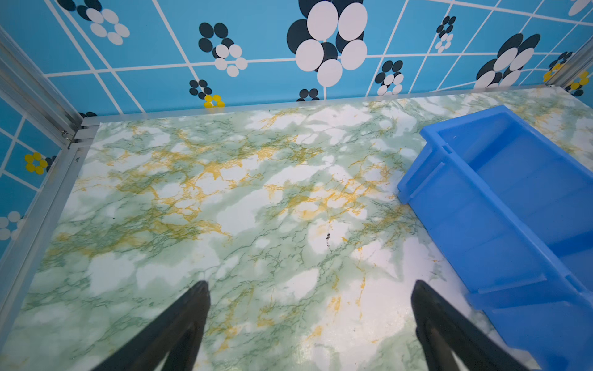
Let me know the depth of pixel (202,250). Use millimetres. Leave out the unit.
249

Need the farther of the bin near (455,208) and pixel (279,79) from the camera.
pixel (279,79)

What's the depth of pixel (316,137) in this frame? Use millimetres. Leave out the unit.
372

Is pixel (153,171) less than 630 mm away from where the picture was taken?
yes

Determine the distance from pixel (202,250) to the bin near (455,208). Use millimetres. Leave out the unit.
302

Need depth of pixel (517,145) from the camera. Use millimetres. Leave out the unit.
279

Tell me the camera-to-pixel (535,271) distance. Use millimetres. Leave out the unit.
181

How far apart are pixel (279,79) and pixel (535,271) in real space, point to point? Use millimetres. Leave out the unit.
424

